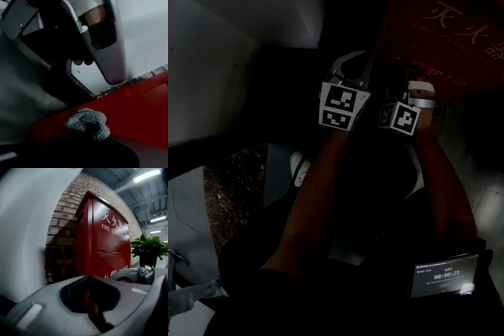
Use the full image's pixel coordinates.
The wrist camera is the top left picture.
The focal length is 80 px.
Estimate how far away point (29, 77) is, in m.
0.284
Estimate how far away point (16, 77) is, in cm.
23.1
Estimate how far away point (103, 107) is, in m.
0.123
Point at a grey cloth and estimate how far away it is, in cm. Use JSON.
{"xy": [88, 123], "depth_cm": 9.9}
